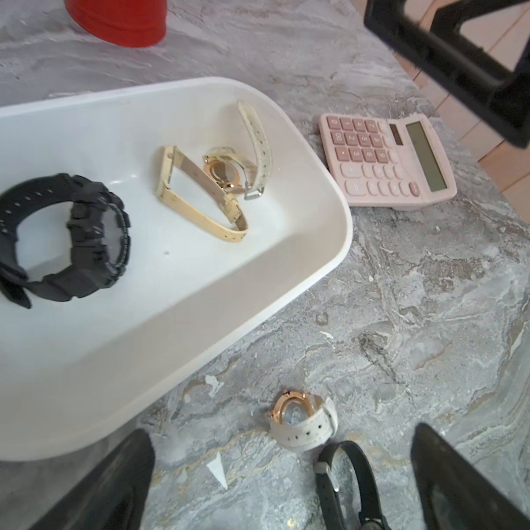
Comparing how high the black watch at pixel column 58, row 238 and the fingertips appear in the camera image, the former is higher.
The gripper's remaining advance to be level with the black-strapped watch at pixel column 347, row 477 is 0.067 metres.
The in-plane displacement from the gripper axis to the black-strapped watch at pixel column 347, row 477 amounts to 0.048 metres to the right and 0.135 metres down.
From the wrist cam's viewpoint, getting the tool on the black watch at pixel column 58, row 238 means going up.
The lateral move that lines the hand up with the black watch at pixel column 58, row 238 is 0.148 metres to the left.
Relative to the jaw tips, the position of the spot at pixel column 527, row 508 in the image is lower.
